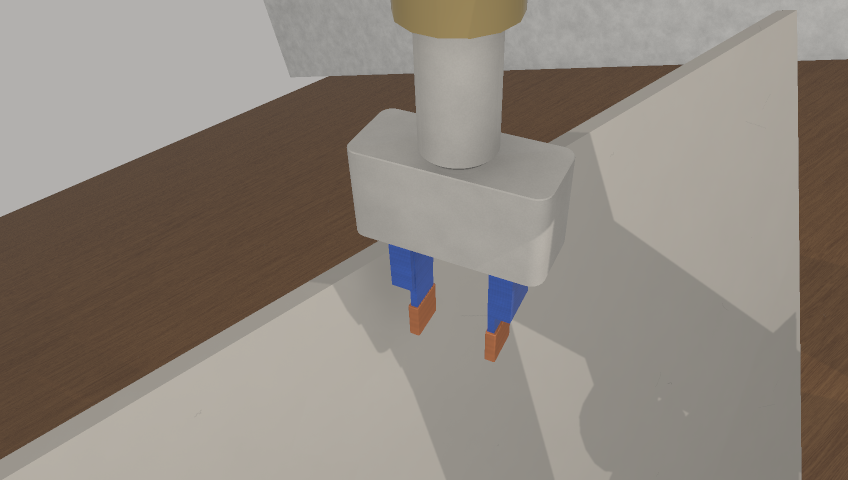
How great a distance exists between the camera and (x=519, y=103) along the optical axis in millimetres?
3264

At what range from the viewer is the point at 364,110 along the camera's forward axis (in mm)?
3832

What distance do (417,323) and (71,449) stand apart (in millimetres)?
211

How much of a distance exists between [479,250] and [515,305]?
0.188 ft

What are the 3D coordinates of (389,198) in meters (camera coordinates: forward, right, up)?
(0.380, -0.019, 0.023)

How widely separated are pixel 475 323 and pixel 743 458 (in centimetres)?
54.0

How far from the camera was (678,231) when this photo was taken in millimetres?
673

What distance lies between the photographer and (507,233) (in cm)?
35.7

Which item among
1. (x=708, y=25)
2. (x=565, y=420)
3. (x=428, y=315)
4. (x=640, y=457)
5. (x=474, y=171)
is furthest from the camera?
(x=708, y=25)

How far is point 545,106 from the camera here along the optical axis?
313.6 cm

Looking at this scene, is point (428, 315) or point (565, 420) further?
point (565, 420)

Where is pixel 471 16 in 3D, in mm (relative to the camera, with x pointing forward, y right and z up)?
(290, 20, 93)

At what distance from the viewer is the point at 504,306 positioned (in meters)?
0.406

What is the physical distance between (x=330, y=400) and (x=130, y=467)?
13.0 centimetres

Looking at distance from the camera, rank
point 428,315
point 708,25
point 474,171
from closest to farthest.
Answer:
point 474,171
point 428,315
point 708,25

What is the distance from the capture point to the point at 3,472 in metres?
0.365

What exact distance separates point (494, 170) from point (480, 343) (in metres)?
0.225

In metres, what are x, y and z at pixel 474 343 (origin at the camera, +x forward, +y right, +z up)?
(0.543, 0.039, -0.081)

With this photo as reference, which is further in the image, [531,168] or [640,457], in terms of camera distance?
[640,457]

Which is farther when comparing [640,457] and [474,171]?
[640,457]

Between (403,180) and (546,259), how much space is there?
86 millimetres

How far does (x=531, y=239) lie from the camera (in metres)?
0.352

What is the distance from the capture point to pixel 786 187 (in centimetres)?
77.9
